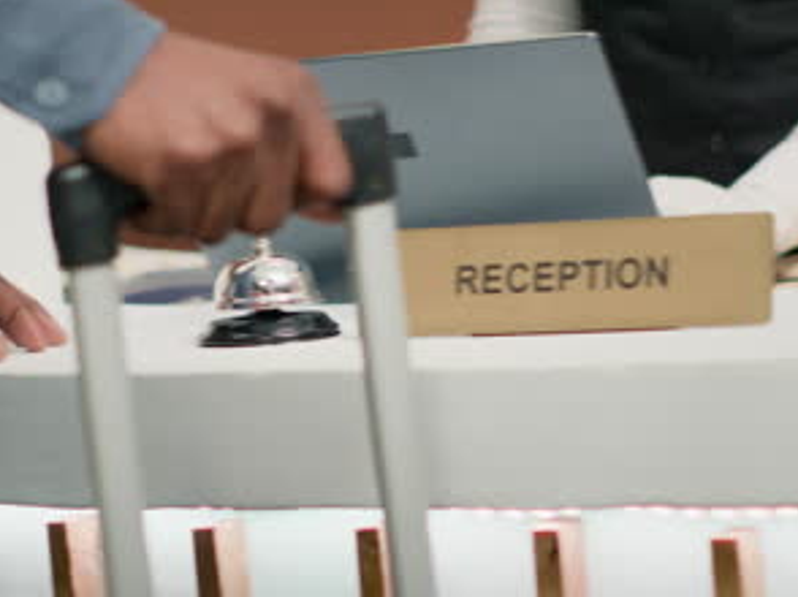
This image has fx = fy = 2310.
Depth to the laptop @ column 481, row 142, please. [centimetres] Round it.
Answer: 175
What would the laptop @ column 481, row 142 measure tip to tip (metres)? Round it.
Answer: 0.33
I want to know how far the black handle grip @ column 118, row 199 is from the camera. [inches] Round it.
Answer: 47
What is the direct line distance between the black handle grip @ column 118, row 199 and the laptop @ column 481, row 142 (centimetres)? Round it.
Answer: 59
